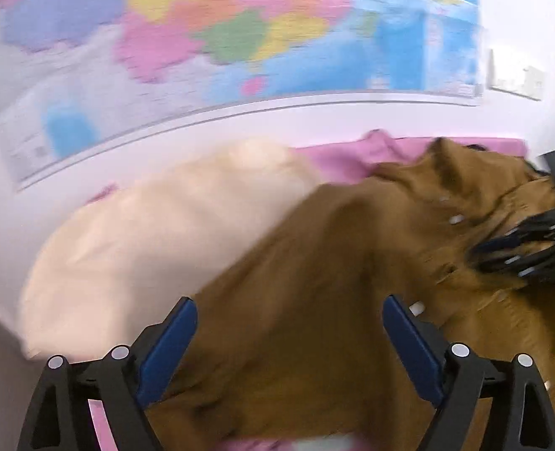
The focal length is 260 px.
Prompt: Tell me the distance from the viewpoint to pixel (430, 80).
Response: Approx. 294 millimeters

Prompt: Tell me the distance from the viewpoint to pixel (223, 96).
Response: Approx. 278 millimeters

Prompt: Tell me the distance from the viewpoint to pixel (292, 196).
Response: Approx. 240 millimeters

Prompt: Tell me the distance from the viewpoint to pixel (294, 196).
Response: Approx. 240 millimeters

Prompt: Tell me the distance from the viewpoint to pixel (279, 423).
Response: Approx. 142 millimeters

